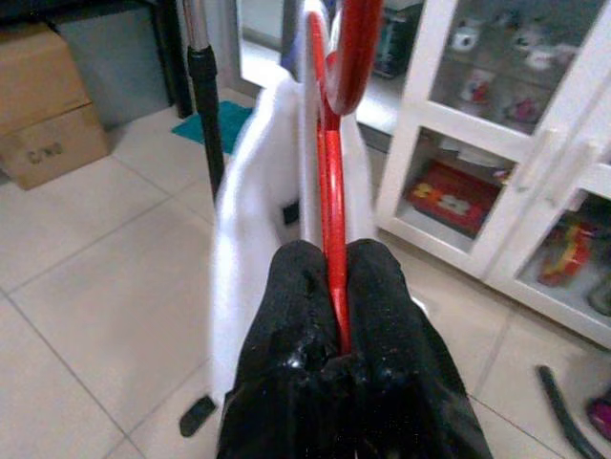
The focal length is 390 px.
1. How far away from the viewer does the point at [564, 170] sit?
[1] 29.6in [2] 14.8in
1
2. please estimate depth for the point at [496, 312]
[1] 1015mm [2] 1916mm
1
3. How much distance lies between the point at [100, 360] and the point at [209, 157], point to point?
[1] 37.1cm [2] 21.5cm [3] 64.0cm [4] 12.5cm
3
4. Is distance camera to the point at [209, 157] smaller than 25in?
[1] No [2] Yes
2
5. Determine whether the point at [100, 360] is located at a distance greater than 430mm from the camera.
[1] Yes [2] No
1
